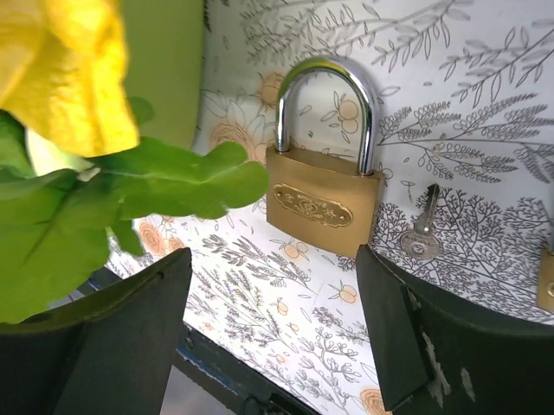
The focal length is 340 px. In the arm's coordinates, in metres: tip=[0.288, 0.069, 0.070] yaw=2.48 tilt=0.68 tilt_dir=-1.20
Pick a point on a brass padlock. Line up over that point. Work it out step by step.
Brass padlock: at (324, 196)
Where the gripper would land: (324, 210)
Error right in the image: about -0.001 m
Error up in the image: about 0.007 m
Image right, in the arm's axes = (cos(yaw), sin(yaw)) = (cos(2.48), sin(2.48)) = (-0.789, 0.614)
Image up, in the arm's axes = (-sin(yaw), cos(yaw)) = (-0.614, -0.789)
Move = error right * image right + error up * image up = -0.001 * (-0.789, 0.614) + 0.007 * (-0.614, -0.789) = (-0.004, -0.006) m
Target = tip + move = (0.288, 0.069) + (-0.004, -0.006) = (0.284, 0.063) m
Distance to move = sqrt((-0.004)^2 + (-0.006)^2) = 0.007 m
Lined up to begin with (within 0.02 m)? 0.007 < 0.02, so yes
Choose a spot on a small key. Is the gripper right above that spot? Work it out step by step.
Small key: at (420, 244)
Where the gripper would land: (324, 210)
Error right in the image: about 0.048 m
Error up in the image: about -0.012 m
Image right, in the arm's axes = (cos(yaw), sin(yaw)) = (cos(2.48), sin(2.48)) = (-0.789, 0.614)
Image up, in the arm's axes = (-sin(yaw), cos(yaw)) = (-0.614, -0.789)
Move = error right * image right + error up * image up = 0.048 * (-0.789, 0.614) + (-0.012) * (-0.614, -0.789) = (-0.031, 0.039) m
Target = tip + move = (0.288, 0.069) + (-0.031, 0.039) = (0.257, 0.108) m
Distance to move = sqrt((-0.031)^2 + 0.039^2) = 0.050 m
Lined up (within 0.02 m)? 0.050 >= 0.02, so no
